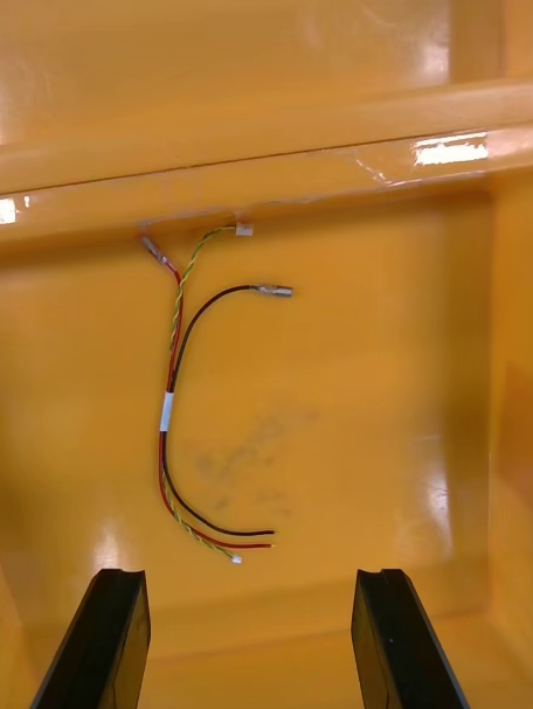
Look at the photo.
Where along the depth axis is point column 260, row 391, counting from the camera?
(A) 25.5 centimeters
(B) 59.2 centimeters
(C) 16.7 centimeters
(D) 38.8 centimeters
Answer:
A
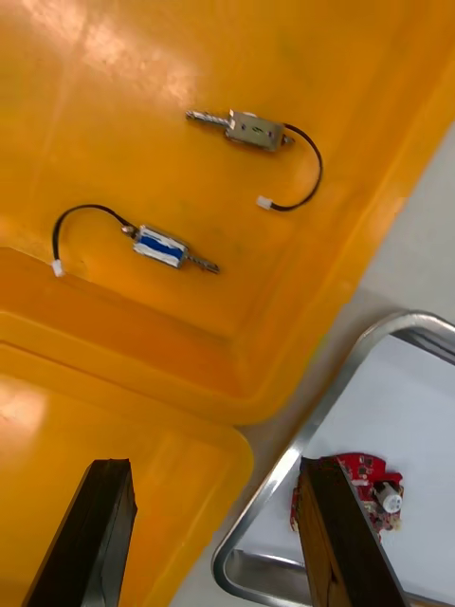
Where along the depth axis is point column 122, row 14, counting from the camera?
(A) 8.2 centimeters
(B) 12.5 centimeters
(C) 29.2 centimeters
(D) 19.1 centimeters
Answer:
D
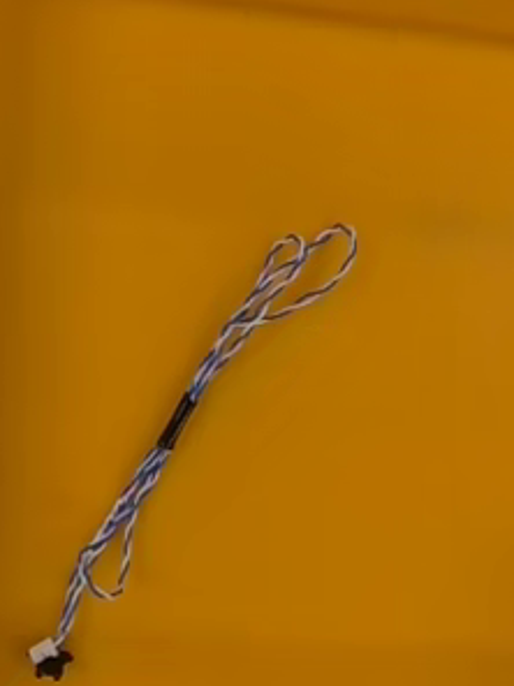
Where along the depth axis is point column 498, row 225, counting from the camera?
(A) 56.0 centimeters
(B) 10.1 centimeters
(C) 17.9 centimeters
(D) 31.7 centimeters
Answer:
D
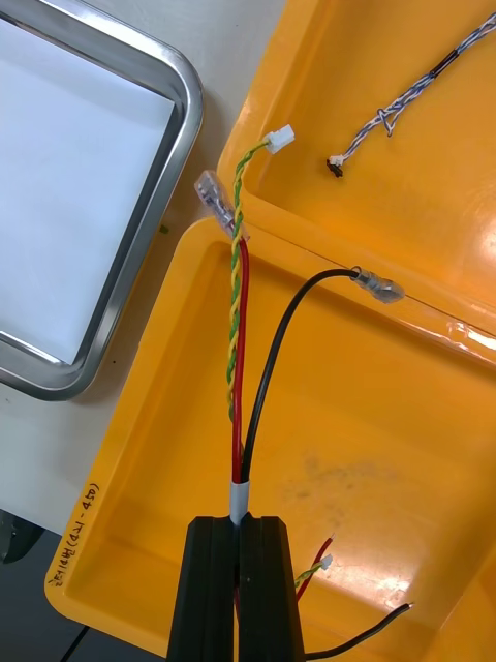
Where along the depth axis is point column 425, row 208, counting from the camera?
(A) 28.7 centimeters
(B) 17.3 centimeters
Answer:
A
